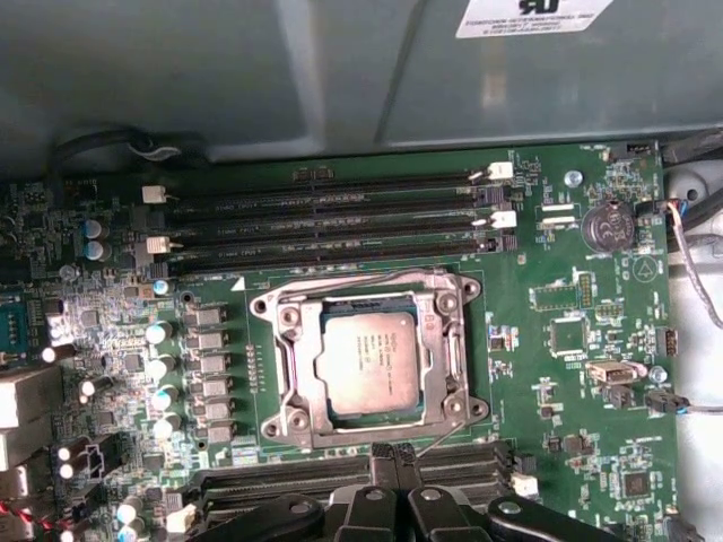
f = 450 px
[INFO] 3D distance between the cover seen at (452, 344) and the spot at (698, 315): 5 inches.
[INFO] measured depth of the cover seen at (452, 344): 8 inches.
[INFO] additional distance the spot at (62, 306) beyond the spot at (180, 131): 1 inch.
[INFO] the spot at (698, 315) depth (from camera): 9 inches.
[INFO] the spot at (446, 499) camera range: 4 inches.
